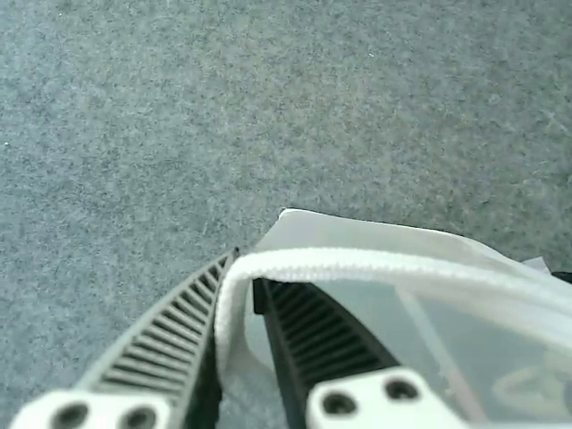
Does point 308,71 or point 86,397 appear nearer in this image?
point 86,397

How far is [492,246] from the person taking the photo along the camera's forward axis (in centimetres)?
27.5

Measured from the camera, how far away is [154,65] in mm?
307

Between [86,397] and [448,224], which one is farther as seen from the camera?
[448,224]

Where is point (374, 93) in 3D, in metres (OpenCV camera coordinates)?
(0.065, -0.095, 0.300)

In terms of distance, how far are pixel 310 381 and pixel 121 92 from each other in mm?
285

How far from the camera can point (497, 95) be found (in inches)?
11.75

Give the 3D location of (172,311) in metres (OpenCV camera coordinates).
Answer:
(-0.029, 0.023, 0.103)

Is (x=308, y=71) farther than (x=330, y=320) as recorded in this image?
Yes

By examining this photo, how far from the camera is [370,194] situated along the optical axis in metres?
0.285

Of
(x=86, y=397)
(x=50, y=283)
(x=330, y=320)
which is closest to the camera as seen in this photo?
(x=86, y=397)

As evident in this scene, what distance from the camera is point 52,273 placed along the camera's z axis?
0.273 m

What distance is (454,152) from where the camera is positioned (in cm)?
29.0

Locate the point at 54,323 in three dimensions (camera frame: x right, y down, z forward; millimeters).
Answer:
(-153, 68, 267)

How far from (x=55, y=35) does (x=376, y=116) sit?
25.4 cm

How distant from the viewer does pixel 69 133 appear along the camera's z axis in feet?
0.968

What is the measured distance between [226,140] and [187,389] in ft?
0.771

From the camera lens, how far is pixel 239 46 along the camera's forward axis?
1.017 feet

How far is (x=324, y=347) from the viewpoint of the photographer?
92 millimetres

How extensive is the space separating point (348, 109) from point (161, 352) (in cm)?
24.7

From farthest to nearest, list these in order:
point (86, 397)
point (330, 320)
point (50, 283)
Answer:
point (50, 283) > point (330, 320) > point (86, 397)

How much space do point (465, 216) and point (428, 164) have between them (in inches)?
1.76

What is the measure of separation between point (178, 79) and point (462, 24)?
0.221 metres
